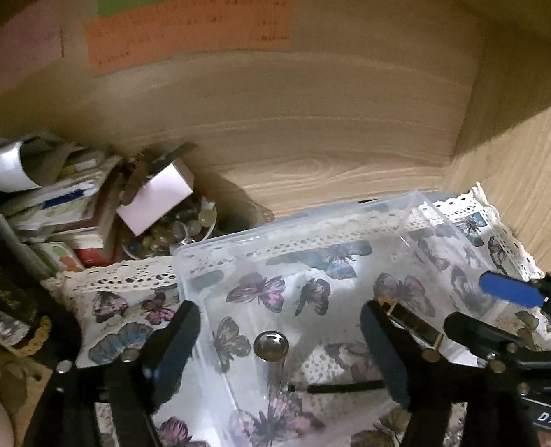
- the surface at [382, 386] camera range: 16 cm
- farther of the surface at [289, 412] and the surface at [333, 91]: the surface at [333, 91]
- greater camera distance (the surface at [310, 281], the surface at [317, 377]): the surface at [310, 281]
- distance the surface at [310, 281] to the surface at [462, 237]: 24 cm
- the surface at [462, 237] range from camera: 29 cm
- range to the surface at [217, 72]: 21 cm
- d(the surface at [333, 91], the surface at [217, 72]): 13 cm
